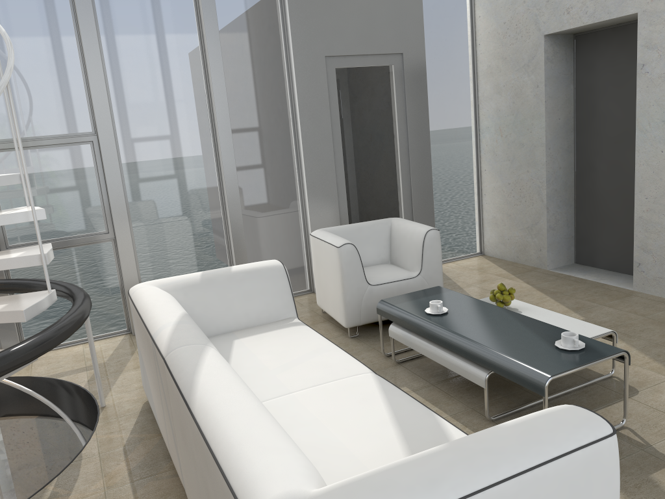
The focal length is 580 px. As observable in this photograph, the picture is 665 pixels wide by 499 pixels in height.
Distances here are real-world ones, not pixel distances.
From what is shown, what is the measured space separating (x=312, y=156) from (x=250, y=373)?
2.75m

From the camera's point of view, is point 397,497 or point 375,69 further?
point 375,69

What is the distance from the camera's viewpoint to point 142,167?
4.61 m

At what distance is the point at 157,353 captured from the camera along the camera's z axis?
2.39 m

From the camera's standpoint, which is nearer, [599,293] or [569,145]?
[599,293]

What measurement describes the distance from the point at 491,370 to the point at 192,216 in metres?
2.98

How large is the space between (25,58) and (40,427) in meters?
2.63

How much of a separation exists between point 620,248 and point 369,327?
244 centimetres

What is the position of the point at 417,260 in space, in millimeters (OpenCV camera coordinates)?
(635, 84, 4280)

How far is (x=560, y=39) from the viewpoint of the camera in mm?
5060

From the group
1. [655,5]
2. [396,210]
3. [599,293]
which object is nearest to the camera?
[655,5]

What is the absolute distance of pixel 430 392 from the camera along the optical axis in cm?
322

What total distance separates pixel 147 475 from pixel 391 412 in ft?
4.05

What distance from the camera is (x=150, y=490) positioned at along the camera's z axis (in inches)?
101

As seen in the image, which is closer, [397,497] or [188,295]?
[397,497]

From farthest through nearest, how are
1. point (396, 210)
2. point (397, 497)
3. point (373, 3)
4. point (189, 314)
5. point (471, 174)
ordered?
point (471, 174)
point (396, 210)
point (373, 3)
point (189, 314)
point (397, 497)

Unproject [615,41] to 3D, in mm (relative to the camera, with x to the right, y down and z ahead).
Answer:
(2339, -1721, 4763)

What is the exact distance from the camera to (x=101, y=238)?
4520mm

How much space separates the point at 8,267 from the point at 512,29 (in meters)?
4.57

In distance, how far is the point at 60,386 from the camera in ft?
12.8

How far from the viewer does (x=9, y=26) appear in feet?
13.4

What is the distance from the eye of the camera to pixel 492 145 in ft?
19.0

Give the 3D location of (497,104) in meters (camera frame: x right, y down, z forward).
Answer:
(1.61, -1.42, 5.63)
